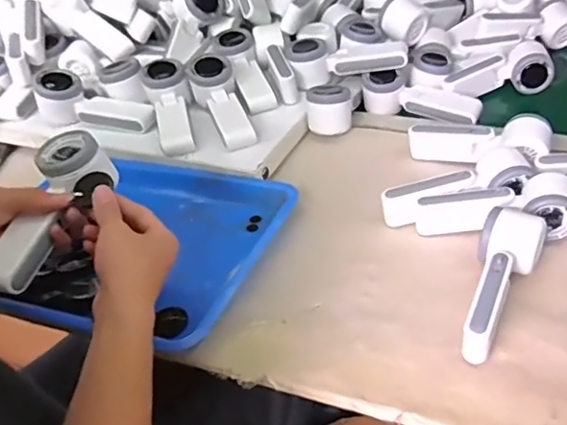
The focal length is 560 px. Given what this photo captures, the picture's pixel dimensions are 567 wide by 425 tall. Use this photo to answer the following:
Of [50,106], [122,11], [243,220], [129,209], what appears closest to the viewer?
[129,209]

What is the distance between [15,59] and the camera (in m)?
0.875

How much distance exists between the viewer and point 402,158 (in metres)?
0.708

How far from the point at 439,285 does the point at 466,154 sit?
0.205 m

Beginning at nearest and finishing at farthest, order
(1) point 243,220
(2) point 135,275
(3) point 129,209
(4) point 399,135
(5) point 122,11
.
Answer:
(2) point 135,275 < (3) point 129,209 < (1) point 243,220 < (4) point 399,135 < (5) point 122,11

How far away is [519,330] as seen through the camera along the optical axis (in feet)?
1.541

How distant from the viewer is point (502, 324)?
480mm

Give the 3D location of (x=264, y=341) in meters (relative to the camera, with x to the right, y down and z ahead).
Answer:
(-0.017, 0.120, 0.522)

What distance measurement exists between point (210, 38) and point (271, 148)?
10.02 inches

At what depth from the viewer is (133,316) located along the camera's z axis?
44.1cm

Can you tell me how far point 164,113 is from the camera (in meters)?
0.767

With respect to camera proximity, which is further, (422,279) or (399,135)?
(399,135)

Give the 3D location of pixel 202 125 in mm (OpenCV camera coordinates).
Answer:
(-101, -110, 767)

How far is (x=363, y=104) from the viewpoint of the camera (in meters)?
0.818

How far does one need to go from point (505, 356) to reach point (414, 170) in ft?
0.949

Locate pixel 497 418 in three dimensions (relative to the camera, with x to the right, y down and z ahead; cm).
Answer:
(17.0, 16.5, 41.6)

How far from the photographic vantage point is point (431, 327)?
1.620ft

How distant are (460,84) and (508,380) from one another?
477mm

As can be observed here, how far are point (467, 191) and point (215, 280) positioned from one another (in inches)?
11.20

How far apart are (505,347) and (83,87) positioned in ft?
2.175

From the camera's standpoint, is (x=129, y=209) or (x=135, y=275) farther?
(x=129, y=209)

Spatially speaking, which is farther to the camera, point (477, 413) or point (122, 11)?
point (122, 11)

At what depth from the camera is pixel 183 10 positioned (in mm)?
905
